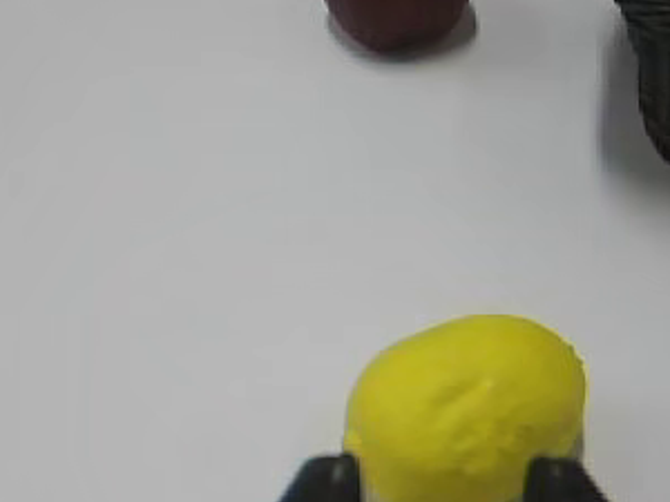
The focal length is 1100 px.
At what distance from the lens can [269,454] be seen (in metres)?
0.38

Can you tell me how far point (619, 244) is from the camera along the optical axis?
42.8 centimetres

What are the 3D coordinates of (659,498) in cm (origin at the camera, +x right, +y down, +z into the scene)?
(10.7, 8.2, 35.7)

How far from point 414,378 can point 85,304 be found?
0.505 feet

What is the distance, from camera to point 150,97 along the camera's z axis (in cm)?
50.4

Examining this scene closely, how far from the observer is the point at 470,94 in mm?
491

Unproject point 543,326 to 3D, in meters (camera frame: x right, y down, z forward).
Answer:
(0.070, 0.025, 0.363)

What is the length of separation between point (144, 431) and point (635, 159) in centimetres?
22.8

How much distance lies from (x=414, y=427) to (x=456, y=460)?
0.02 m

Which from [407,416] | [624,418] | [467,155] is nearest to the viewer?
[407,416]

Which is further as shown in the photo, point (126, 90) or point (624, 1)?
point (126, 90)

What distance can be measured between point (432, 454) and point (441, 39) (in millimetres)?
251

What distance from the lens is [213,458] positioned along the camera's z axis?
381 millimetres

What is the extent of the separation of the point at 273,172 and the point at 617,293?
6.01 inches

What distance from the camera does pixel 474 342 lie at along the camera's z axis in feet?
1.10

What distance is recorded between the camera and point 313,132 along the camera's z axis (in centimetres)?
48.1

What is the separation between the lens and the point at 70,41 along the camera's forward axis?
533mm

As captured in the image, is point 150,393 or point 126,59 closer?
point 150,393

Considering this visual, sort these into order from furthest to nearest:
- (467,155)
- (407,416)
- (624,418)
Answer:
(467,155) > (624,418) > (407,416)

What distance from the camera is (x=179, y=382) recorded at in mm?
402

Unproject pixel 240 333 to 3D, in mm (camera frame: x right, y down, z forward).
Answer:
(-35, 31, 414)

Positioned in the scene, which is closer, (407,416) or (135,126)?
(407,416)

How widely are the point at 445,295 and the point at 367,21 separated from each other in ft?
0.48
